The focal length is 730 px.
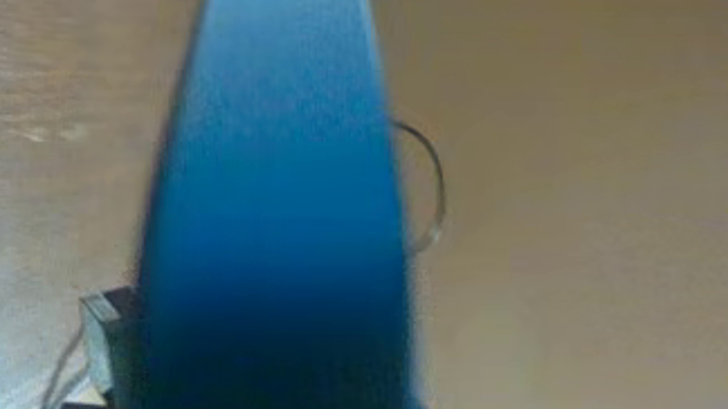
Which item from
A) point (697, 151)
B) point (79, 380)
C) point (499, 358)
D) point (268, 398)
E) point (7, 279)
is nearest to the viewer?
point (268, 398)

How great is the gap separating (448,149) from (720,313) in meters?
0.388

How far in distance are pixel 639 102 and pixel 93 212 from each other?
710 millimetres

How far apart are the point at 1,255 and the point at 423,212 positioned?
682mm

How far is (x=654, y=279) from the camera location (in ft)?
3.102

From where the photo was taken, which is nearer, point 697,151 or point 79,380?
point 79,380

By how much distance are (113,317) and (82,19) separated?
190 millimetres

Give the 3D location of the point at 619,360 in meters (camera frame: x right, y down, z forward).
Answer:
(0.322, 0.199, 0.966)

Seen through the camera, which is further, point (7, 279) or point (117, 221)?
point (117, 221)

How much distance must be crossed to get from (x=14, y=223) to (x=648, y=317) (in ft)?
2.658

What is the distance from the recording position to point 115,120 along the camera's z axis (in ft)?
1.473

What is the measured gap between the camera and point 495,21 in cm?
93.8

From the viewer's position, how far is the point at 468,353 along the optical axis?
99.5 cm

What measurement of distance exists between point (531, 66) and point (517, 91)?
0.113 ft

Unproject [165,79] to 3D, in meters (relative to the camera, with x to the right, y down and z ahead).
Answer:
(-0.144, -0.090, 0.514)

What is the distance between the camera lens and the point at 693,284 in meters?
0.940

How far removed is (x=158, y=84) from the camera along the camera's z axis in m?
0.503

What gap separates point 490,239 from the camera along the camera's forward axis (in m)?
0.971

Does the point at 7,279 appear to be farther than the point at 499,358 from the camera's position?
No

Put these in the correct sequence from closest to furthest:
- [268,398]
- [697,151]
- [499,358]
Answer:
[268,398], [697,151], [499,358]

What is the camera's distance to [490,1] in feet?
3.075

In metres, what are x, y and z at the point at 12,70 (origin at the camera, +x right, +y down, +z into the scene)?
(-0.173, -0.066, 0.342)

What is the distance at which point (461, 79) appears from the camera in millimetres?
954
